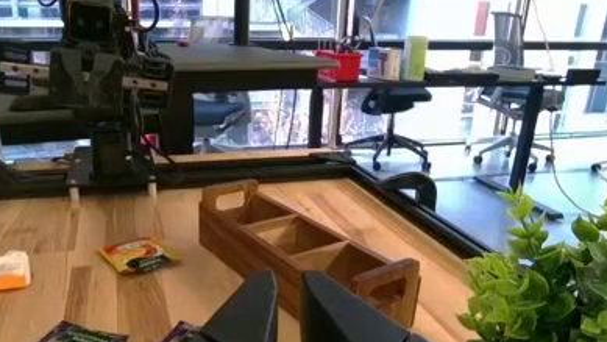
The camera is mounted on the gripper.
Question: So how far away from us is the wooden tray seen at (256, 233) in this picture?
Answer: about 0.506 m

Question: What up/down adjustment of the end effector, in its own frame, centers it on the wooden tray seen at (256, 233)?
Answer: down: 0.150 m

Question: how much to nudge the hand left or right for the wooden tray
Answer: left: 0.002 m

